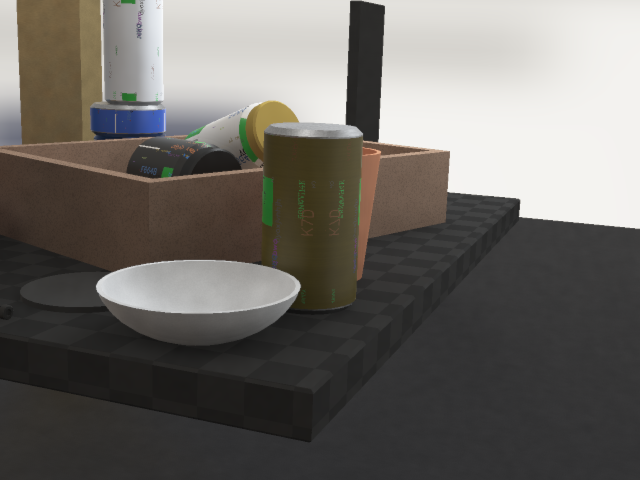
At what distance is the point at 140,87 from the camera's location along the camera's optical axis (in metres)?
0.963

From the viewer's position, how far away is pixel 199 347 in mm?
504

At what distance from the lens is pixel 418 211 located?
0.870 m

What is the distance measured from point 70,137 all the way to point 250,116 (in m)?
1.587

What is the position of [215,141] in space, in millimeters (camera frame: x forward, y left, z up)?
(864, 104, 98)

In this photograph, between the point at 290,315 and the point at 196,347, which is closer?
the point at 196,347

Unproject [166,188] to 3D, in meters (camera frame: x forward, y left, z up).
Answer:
(0.631, 0.112, 0.038)

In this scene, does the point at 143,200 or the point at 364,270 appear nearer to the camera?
the point at 143,200

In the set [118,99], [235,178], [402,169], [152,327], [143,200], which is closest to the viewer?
[152,327]

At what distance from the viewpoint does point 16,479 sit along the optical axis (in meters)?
1.833

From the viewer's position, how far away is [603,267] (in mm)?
3903

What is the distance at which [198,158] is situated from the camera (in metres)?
0.795

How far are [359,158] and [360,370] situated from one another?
0.141 meters

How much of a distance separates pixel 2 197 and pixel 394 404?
5.473ft

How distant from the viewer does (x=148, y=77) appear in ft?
3.169

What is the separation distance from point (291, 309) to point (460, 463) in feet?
4.975

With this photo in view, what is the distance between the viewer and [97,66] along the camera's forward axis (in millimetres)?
2308
